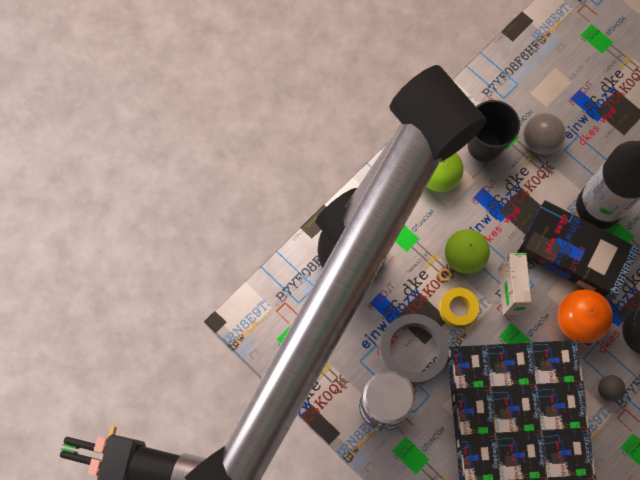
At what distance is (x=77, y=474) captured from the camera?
92.45 inches

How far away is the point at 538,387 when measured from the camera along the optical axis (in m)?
1.508

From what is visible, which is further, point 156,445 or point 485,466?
point 156,445

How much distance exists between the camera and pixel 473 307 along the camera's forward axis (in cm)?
157.5

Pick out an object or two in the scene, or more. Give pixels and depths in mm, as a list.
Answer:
- can (386, 401): 1441 mm

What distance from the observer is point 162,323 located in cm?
245.2

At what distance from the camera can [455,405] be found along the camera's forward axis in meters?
1.518

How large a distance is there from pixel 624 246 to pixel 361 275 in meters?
0.524

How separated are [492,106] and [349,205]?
1.064ft

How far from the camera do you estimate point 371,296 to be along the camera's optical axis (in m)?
1.597

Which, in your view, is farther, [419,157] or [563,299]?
[563,299]

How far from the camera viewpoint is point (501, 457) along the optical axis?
147.8cm

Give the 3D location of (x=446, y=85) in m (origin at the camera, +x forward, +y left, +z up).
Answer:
(1.242, -0.153, 0.187)

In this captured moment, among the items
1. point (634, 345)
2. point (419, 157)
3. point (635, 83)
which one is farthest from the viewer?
point (635, 83)

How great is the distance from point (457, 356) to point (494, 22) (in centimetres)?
141.7

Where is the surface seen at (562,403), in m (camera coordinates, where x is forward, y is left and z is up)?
(1.502, -0.355, -0.240)

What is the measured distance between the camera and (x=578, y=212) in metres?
1.638

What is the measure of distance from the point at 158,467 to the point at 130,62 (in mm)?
1524
